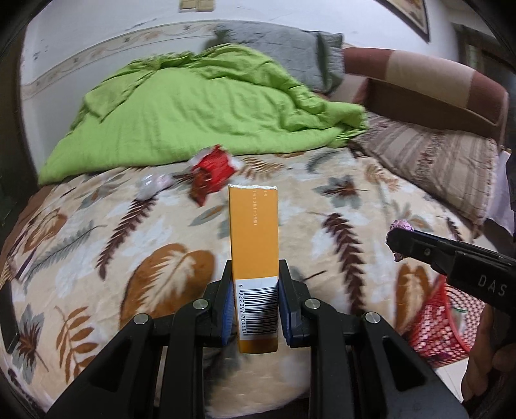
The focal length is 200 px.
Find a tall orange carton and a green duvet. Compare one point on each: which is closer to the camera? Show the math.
Tall orange carton: at (253, 231), depth ≈ 9.7 cm
Green duvet: at (206, 113), depth ≈ 57.7 cm
Compare the depths: 9.7 < 57.7
Closer to the camera: tall orange carton
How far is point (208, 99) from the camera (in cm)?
58.8
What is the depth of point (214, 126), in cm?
58.6
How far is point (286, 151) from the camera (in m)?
0.605
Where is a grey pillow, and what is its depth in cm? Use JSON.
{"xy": [283, 55], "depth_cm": 69.0}
